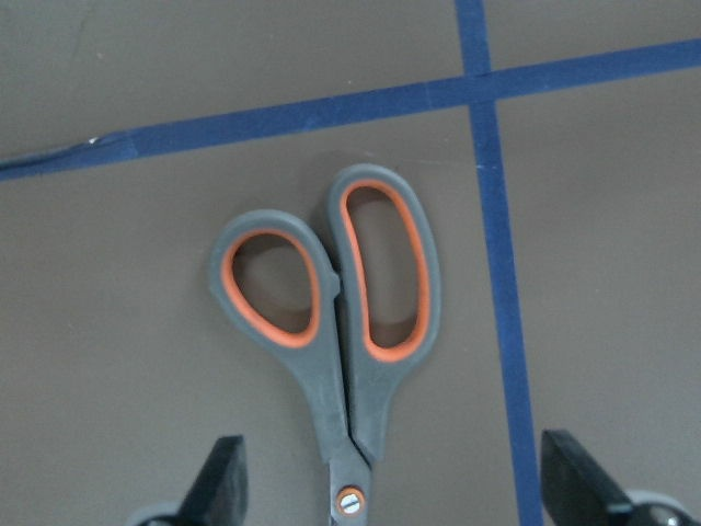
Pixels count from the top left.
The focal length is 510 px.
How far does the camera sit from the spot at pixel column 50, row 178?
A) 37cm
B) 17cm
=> B
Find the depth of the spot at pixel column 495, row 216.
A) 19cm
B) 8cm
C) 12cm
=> A
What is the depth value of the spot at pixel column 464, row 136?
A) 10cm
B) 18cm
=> B
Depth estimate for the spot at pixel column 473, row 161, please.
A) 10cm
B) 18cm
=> B
